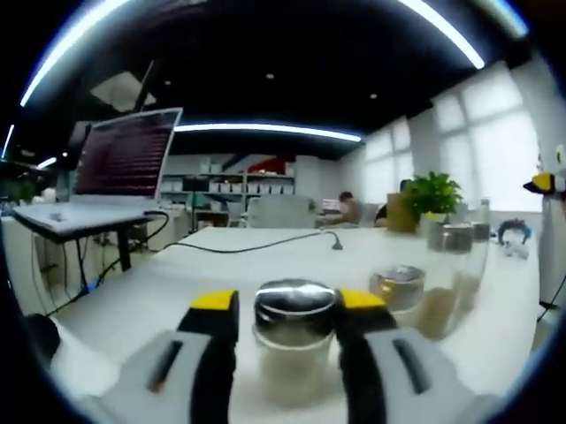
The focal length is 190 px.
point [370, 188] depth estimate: 407.7 cm
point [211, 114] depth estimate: 305.4 cm
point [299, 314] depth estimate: 8.0 cm
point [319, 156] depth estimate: 578.2 cm
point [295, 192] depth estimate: 546.0 cm
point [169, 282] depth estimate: 25.1 cm
